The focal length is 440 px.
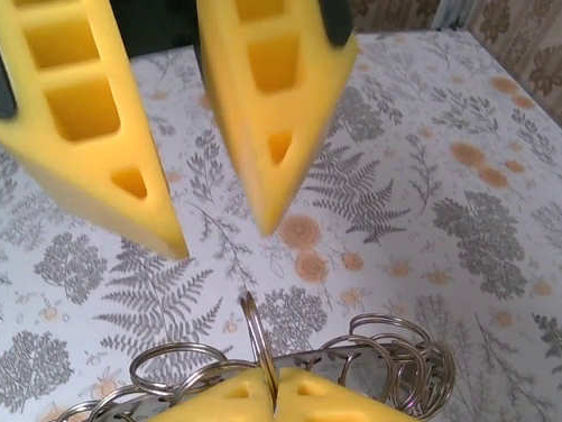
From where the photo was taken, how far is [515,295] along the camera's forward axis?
39.6cm

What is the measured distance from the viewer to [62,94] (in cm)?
7.5

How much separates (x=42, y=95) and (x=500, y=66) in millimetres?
720

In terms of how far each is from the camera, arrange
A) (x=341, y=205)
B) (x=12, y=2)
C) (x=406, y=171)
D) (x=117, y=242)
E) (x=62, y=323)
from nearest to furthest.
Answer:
(x=12, y=2), (x=62, y=323), (x=117, y=242), (x=341, y=205), (x=406, y=171)

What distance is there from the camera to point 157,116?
0.507 meters

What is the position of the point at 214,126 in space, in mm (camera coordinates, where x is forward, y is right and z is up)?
(504, -76, 97)

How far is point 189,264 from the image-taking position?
381 mm

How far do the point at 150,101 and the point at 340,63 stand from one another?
479 mm

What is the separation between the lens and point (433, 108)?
0.573 meters

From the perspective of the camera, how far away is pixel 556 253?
0.435 metres

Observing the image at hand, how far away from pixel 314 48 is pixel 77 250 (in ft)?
1.158

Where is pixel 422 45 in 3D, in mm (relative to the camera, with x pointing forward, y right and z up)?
(679, 215, 252)

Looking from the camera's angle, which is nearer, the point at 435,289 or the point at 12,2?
the point at 12,2

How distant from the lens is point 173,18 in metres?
0.128

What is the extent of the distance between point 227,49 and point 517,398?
36.2cm

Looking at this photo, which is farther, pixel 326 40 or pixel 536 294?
pixel 536 294

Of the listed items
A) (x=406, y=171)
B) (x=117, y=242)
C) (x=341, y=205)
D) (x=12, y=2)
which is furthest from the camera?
(x=406, y=171)

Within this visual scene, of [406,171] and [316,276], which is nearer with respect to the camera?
[316,276]

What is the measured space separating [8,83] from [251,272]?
1.052 ft

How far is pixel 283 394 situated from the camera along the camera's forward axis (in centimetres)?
7.6

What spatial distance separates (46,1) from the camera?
0.079 meters

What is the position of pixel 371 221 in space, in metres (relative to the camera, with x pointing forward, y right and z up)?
(0.435, 0.089, -0.011)

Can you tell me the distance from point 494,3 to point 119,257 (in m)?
0.694
